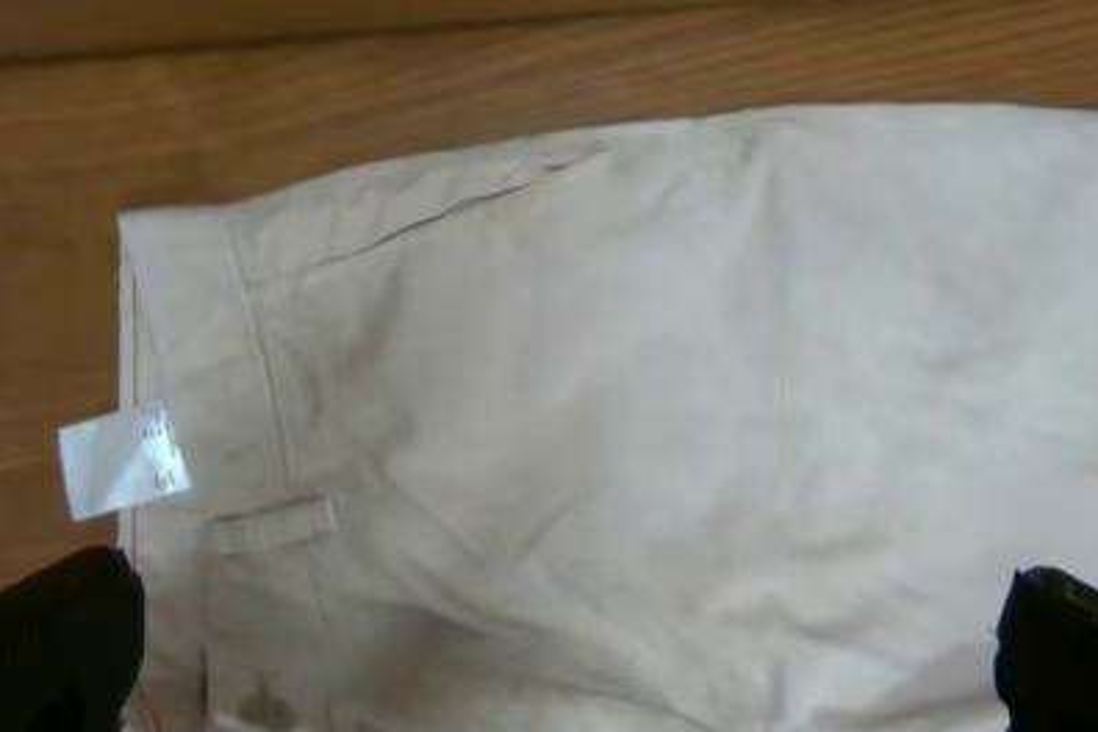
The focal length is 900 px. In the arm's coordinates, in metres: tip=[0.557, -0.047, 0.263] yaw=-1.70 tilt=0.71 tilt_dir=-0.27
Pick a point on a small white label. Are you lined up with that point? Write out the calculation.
Small white label: at (120, 447)
Spot straight below the gripper: (488, 530)
Gap right in the picture: about -0.145 m
Gap up in the picture: about 0.030 m
Picture right, in the arm's axes = (cos(yaw), sin(yaw)) = (cos(-1.70), sin(-1.70)) = (-0.129, -0.992)
Picture up, in the arm's axes = (-sin(yaw), cos(yaw)) = (0.992, -0.129)
Move = gap right * picture right + gap up * picture up = -0.145 * (-0.129, -0.992) + 0.030 * (0.992, -0.129) = (0.048, 0.140) m
New position = tip + move = (0.557, -0.047) + (0.048, 0.140) = (0.605, 0.093) m
Length of the move = sqrt(0.048^2 + 0.140^2) = 0.148 m
Lined up (within 0.02 m)? 0.148 >= 0.02, so no
